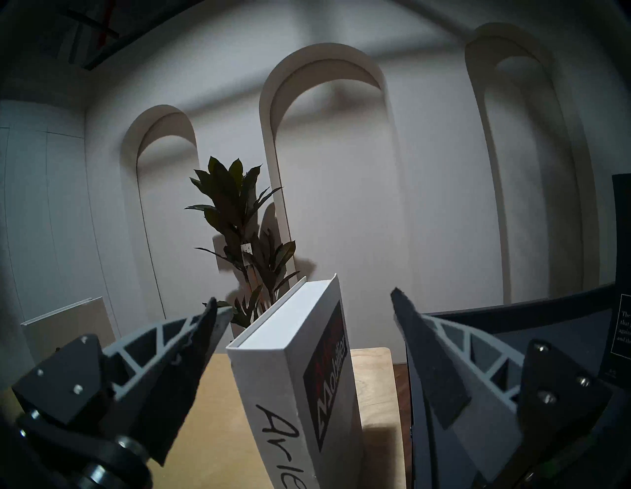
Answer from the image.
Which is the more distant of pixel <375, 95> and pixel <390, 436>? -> pixel <375, 95>
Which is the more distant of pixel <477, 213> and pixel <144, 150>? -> pixel <144, 150>
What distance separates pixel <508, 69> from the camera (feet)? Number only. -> 4.1
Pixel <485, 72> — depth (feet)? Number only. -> 4.3
